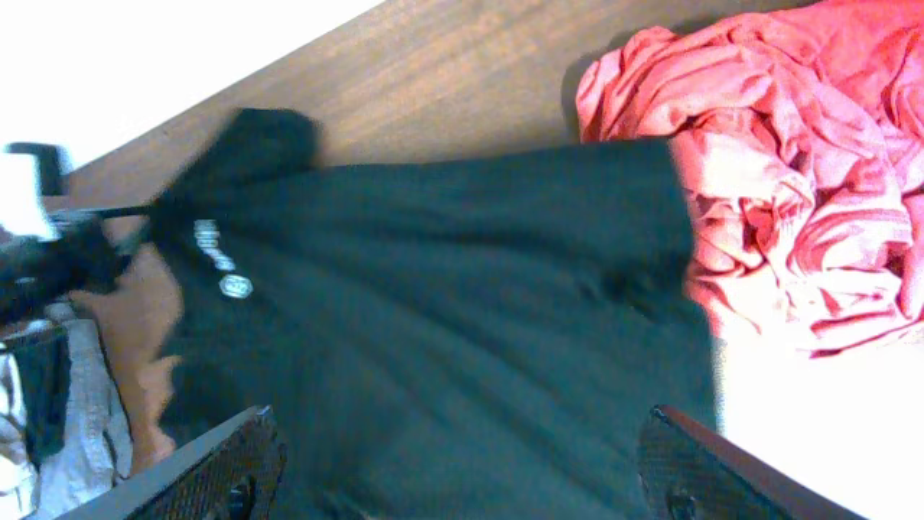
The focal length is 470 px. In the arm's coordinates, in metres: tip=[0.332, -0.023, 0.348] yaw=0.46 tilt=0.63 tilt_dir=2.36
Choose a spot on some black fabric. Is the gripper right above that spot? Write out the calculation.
Black fabric: at (464, 332)
Going straight down, the gripper lands at: (544, 361)
Error right in the image ≈ -0.069 m
Error up in the image ≈ 0.023 m
Image right, in the arm's axes = (cos(yaw), sin(yaw)) = (cos(0.46), sin(0.46)) = (0.896, 0.444)
Image up, in the arm's axes = (-sin(yaw), cos(yaw)) = (-0.444, 0.896)
Move = error right * image right + error up * image up = -0.069 * (0.896, 0.444) + 0.023 * (-0.444, 0.896) = (-0.072, -0.010) m
Goal = tip + move = (0.332, -0.023) + (-0.072, -0.010) = (0.260, -0.033) m
Length of the move = sqrt((-0.072)^2 + (-0.010)^2) = 0.073 m
Lined up (within 0.02 m)? 0.073 >= 0.02, so no
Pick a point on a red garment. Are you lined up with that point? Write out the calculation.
Red garment: at (784, 91)
Going straight down, the gripper lands at: (544, 361)
Error right in the image ≈ 0.202 m
Error up in the image ≈ 0.220 m
Image right, in the arm's axes = (cos(yaw), sin(yaw)) = (cos(0.46), sin(0.46)) = (0.896, 0.444)
Image up, in the arm's axes = (-sin(yaw), cos(yaw)) = (-0.444, 0.896)
Move = error right * image right + error up * image up = 0.202 * (0.896, 0.444) + 0.220 * (-0.444, 0.896) = (0.083, 0.287) m
Goal = tip + move = (0.332, -0.023) + (0.083, 0.287) = (0.415, 0.264) m
Length of the move = sqrt(0.083^2 + 0.287^2) = 0.299 m
Lined up (within 0.02 m)? 0.299 >= 0.02, so no
